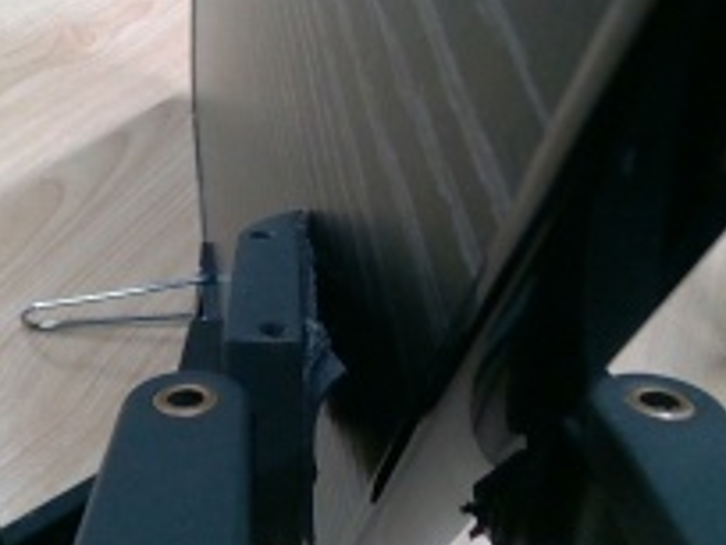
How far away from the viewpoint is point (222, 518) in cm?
6.0

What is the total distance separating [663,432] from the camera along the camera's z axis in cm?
7.4

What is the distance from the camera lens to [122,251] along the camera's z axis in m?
0.32

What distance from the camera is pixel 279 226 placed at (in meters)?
0.12

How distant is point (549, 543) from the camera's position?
8.7 cm

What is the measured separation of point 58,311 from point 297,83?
0.18 meters

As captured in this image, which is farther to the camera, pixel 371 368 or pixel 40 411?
pixel 40 411

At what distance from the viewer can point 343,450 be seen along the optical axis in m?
0.10

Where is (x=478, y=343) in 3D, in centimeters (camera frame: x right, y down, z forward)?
(1.0, 0.6, 6.8)

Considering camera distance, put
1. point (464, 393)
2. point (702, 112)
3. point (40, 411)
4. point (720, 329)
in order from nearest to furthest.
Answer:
point (702, 112), point (464, 393), point (40, 411), point (720, 329)

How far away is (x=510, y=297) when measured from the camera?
64 millimetres

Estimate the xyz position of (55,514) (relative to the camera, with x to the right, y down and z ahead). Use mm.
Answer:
(-29, 23, 71)

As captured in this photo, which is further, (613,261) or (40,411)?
(40,411)

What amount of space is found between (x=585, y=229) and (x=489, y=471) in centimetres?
3.4

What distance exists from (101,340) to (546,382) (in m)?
0.25

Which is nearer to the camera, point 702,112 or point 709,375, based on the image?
point 702,112

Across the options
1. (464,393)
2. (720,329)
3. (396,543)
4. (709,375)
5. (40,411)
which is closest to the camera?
(464,393)

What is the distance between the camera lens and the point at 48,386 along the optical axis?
26.7cm

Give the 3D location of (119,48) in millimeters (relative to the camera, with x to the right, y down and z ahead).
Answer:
(-128, -118, 393)

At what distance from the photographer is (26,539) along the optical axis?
6.8cm

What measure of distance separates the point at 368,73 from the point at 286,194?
2.82 inches

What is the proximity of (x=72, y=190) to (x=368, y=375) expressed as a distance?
10.60 inches

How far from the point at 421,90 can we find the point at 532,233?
0.96 inches
